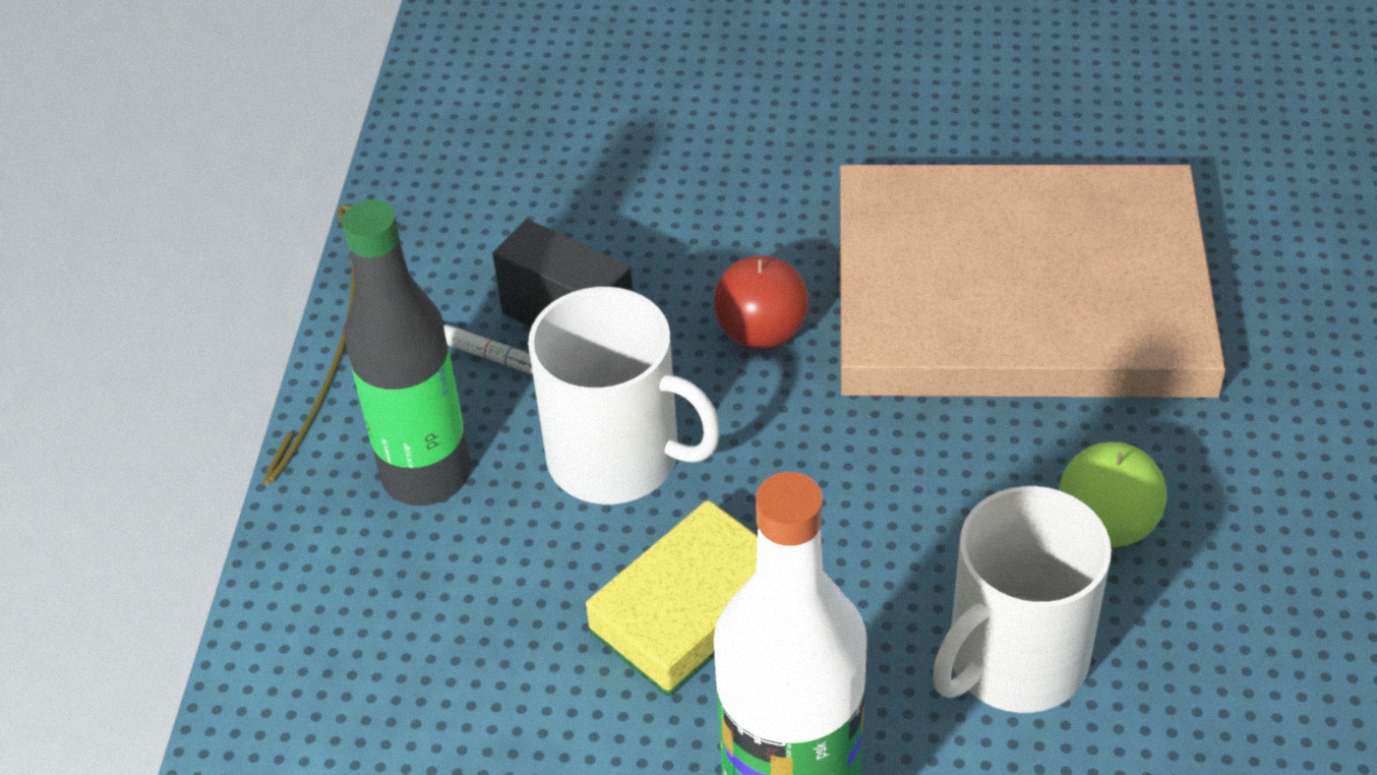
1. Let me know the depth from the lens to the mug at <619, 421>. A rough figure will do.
1.2 m
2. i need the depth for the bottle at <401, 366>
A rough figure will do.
1.2 m
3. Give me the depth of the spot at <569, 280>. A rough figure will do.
1.4 m
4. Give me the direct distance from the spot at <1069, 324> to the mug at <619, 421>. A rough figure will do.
0.3 m
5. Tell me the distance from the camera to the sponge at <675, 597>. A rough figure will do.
1.2 m
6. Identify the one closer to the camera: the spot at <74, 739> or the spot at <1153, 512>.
the spot at <1153, 512>
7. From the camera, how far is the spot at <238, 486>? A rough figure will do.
2.4 m
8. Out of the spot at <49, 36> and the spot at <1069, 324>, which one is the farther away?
the spot at <49, 36>
